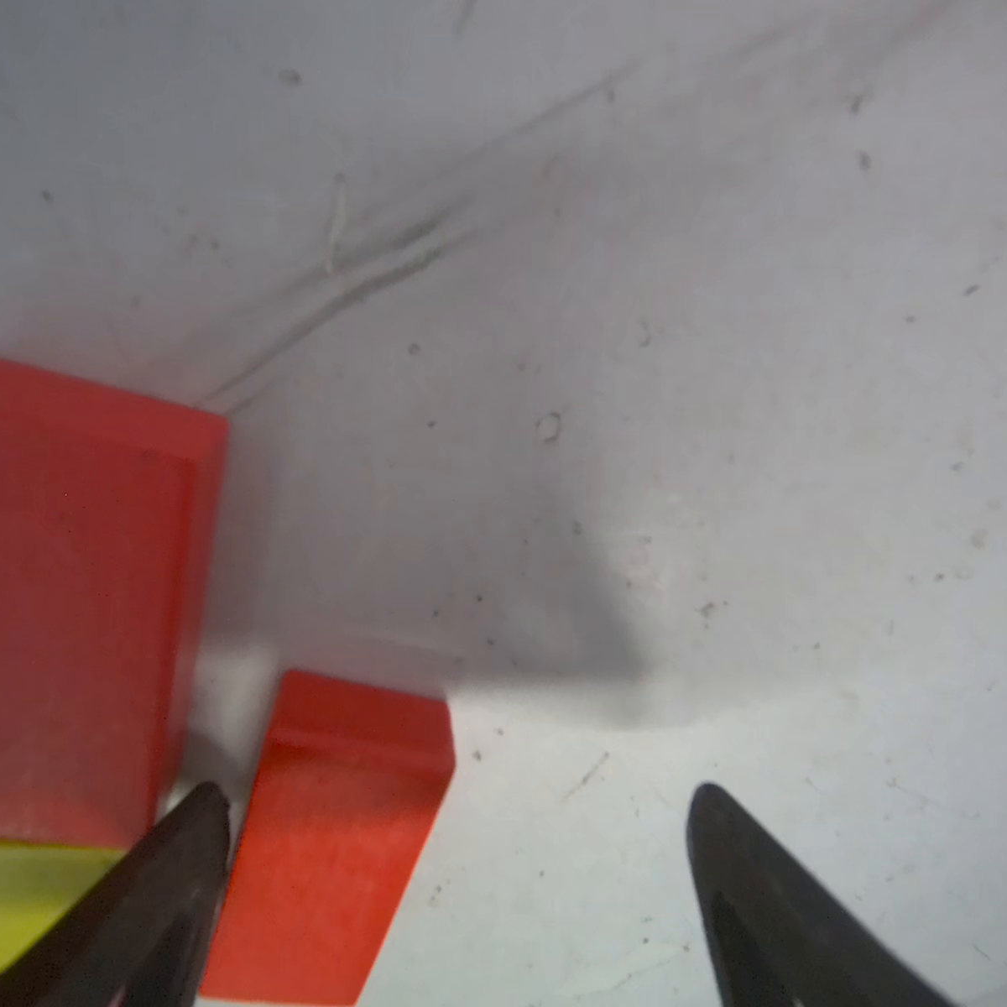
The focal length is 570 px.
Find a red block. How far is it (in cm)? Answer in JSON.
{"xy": [357, 757], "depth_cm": 8.4}
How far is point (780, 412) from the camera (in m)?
0.085
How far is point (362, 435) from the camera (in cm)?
7.9
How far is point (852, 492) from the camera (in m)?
0.092
